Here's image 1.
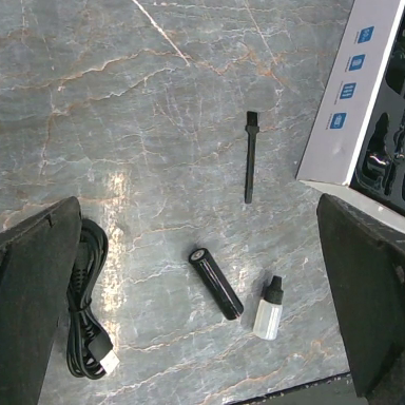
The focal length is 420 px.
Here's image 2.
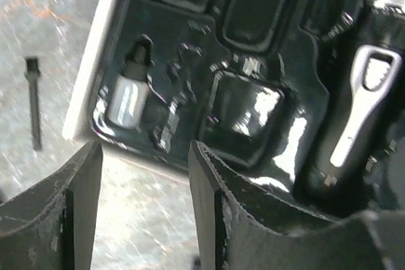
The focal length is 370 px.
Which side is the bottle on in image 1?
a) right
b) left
a

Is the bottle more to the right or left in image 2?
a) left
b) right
a

